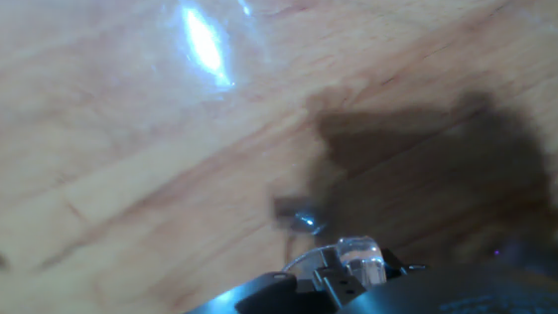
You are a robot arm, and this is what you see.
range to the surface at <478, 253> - 41.8 cm.
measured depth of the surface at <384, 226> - 40.9 cm.
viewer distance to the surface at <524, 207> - 41.2 cm.
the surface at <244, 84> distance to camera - 38.0 cm.
